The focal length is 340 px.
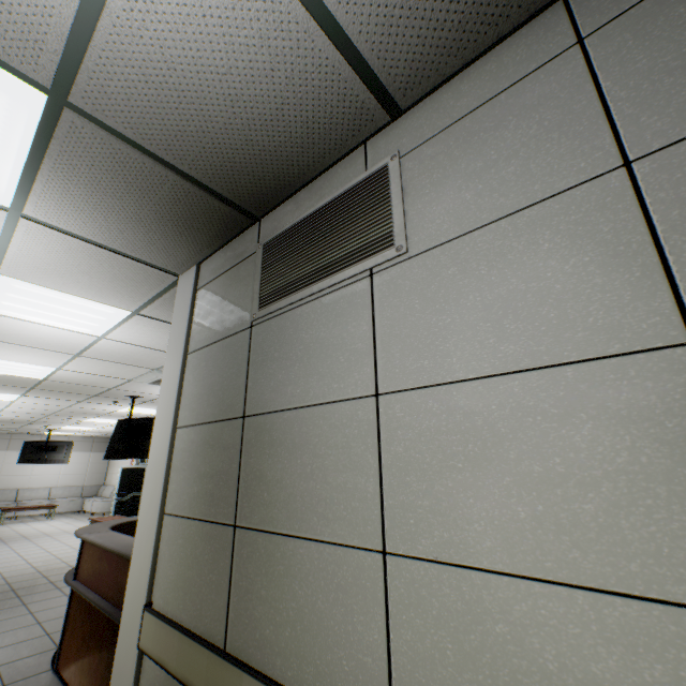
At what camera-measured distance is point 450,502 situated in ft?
3.15

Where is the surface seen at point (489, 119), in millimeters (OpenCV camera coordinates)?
(509, -777, 1192)

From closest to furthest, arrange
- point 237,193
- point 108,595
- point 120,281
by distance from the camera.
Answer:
1. point 237,193
2. point 120,281
3. point 108,595

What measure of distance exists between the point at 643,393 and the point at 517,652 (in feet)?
2.13

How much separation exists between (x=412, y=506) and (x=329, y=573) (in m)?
0.41

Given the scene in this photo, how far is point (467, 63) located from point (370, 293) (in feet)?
3.08

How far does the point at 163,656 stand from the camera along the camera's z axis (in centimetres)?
158

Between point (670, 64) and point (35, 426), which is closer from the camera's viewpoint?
point (670, 64)

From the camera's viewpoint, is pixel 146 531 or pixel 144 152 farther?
pixel 146 531

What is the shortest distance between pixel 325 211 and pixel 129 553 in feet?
10.3

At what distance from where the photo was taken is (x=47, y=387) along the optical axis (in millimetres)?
6348

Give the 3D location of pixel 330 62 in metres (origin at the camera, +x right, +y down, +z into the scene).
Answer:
(-0.05, -1.05, 1.28)

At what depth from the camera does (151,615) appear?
173 cm

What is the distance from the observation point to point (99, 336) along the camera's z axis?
3904mm

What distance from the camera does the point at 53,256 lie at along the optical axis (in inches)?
95.7

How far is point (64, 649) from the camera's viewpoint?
3338 millimetres

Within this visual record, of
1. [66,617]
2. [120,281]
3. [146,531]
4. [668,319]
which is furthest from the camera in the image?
[66,617]

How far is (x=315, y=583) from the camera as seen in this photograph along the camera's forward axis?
119cm

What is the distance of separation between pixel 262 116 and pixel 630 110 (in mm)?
1296

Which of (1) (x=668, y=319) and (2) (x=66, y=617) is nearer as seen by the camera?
(1) (x=668, y=319)

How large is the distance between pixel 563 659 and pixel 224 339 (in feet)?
6.21

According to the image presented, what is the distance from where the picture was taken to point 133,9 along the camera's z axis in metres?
1.12

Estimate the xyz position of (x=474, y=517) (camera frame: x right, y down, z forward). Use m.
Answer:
(0.35, 0.46, 0.91)
